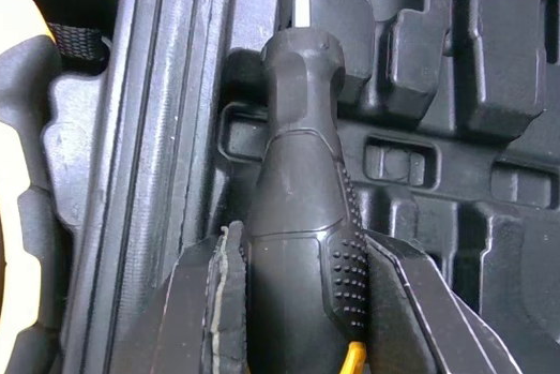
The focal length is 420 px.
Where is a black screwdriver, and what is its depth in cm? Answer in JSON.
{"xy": [300, 194], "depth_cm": 8.6}
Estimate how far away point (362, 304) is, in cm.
8.1
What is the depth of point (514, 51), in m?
0.131
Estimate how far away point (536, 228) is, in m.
0.146
